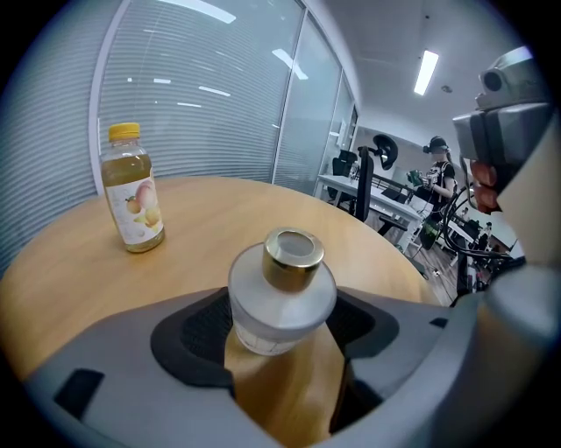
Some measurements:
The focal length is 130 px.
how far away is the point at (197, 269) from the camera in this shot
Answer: approx. 14.6 centimetres
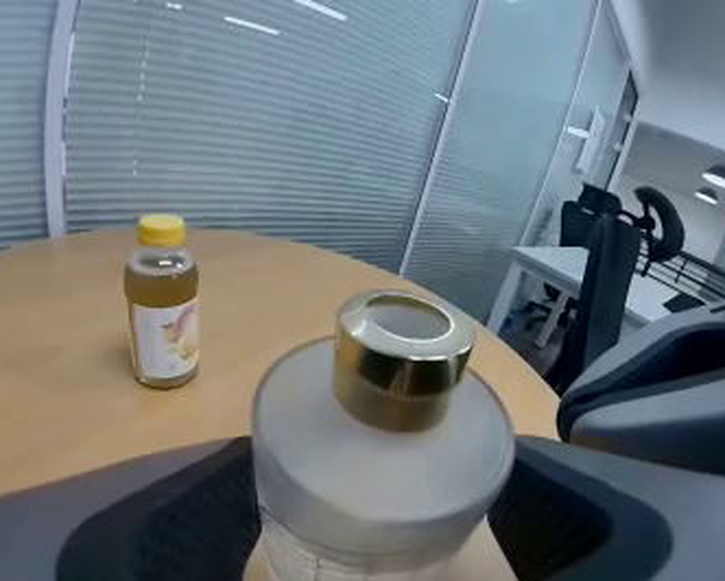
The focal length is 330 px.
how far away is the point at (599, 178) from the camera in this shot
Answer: approx. 292.2 centimetres
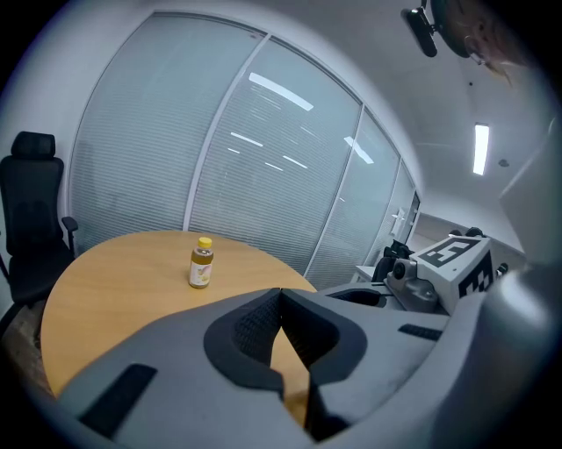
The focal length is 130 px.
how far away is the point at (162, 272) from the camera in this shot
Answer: approx. 36.3 centimetres
